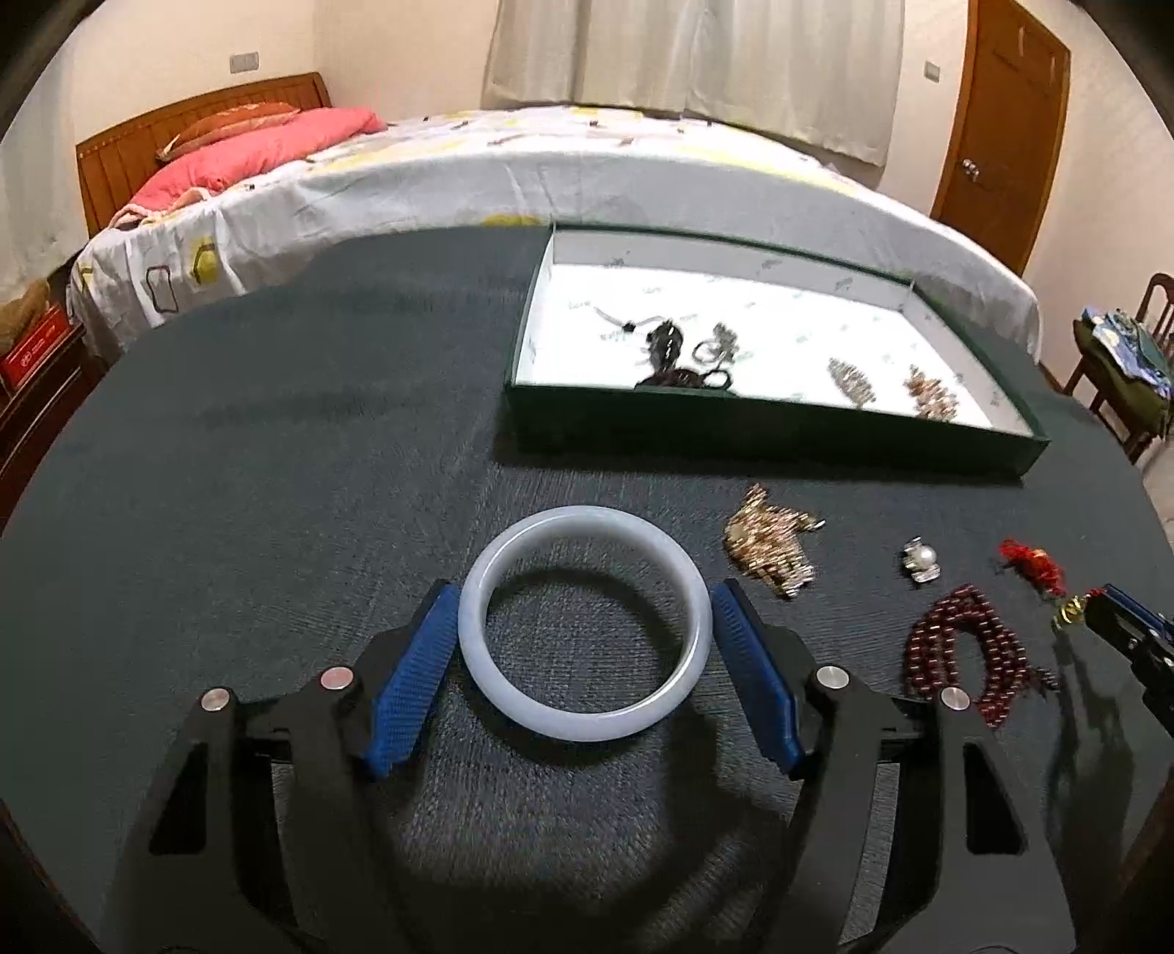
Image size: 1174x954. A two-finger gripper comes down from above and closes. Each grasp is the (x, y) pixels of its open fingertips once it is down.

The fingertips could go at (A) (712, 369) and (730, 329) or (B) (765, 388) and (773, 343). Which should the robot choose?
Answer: A

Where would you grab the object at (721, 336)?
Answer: [[688, 346], [739, 336]]

